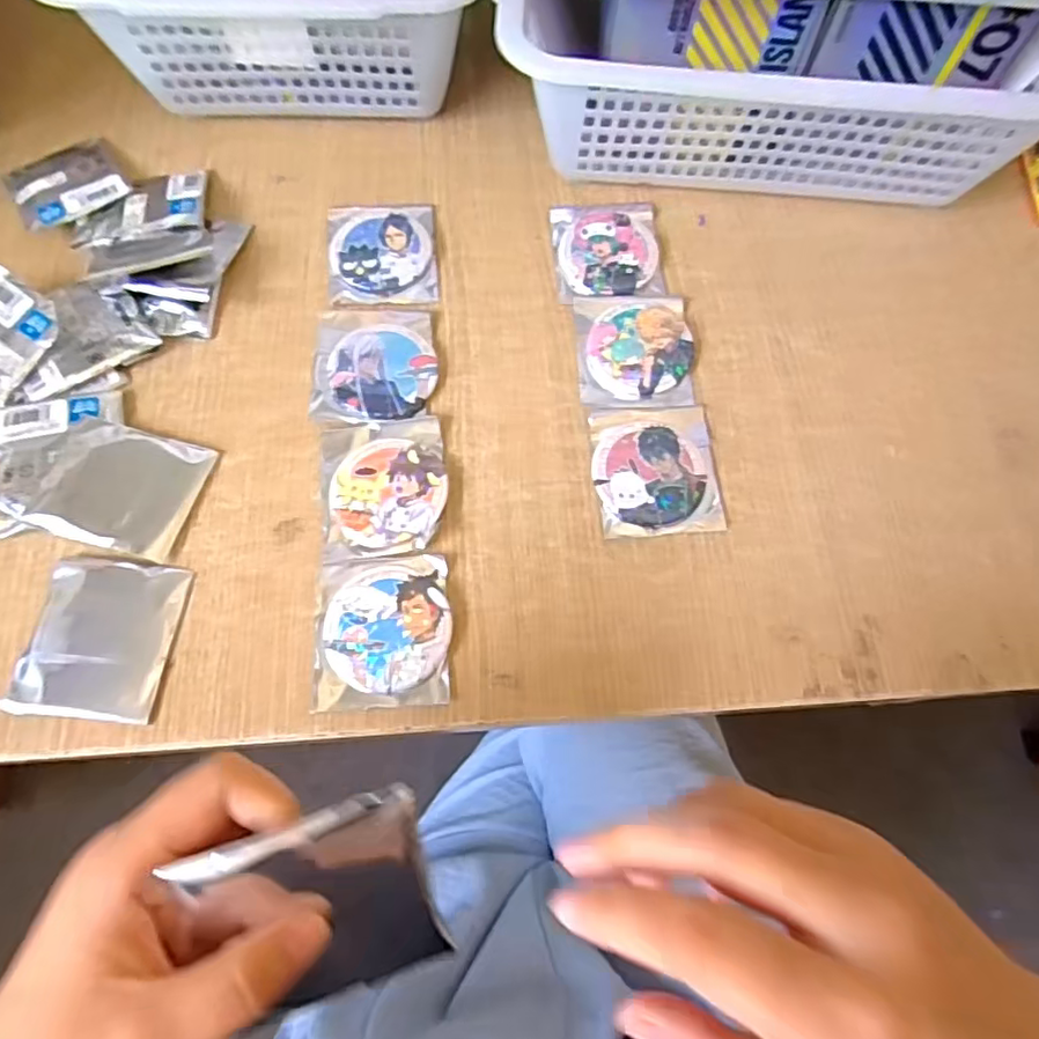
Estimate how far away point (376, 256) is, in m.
0.424
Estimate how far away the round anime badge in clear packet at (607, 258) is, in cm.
43.7
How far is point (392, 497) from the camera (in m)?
0.367
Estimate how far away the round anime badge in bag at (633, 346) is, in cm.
40.8
